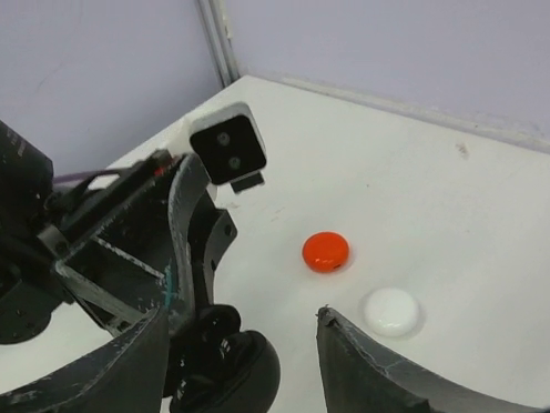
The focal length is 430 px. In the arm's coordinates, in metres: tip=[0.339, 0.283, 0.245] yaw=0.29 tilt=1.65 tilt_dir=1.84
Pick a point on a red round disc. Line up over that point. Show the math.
Red round disc: at (325, 250)
Spot straight below the gripper: (258, 355)
Error right in the image ~ 0.037 m
Error up in the image ~ 0.232 m
Image right, in the arm's axes = (cos(yaw), sin(yaw)) = (cos(0.29), sin(0.29)) = (0.958, 0.286)
Image up, in the arm's axes = (-sin(yaw), cos(yaw)) = (-0.286, 0.958)
Move = error right * image right + error up * image up = 0.037 * (0.958, 0.286) + 0.232 * (-0.286, 0.958) = (-0.031, 0.233) m
Goal = tip + move = (0.339, 0.283) + (-0.031, 0.233) = (0.308, 0.516) m
Length of the move = sqrt((-0.031)**2 + 0.233**2) = 0.235 m
Lined up already (within 0.02 m)? 0.235 >= 0.02, so no
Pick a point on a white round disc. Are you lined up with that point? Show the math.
White round disc: at (391, 311)
Spot straight below the gripper: (258, 355)
Error right in the image ~ 0.085 m
Error up in the image ~ 0.146 m
Image right, in the arm's axes = (cos(yaw), sin(yaw)) = (cos(0.29), sin(0.29)) = (0.958, 0.286)
Image up, in the arm's axes = (-sin(yaw), cos(yaw)) = (-0.286, 0.958)
Move = error right * image right + error up * image up = 0.085 * (0.958, 0.286) + 0.146 * (-0.286, 0.958) = (0.040, 0.164) m
Goal = tip + move = (0.339, 0.283) + (0.040, 0.164) = (0.379, 0.447) m
Length of the move = sqrt(0.040**2 + 0.164**2) = 0.169 m
Lined up (within 0.02 m)? 0.169 >= 0.02, so no
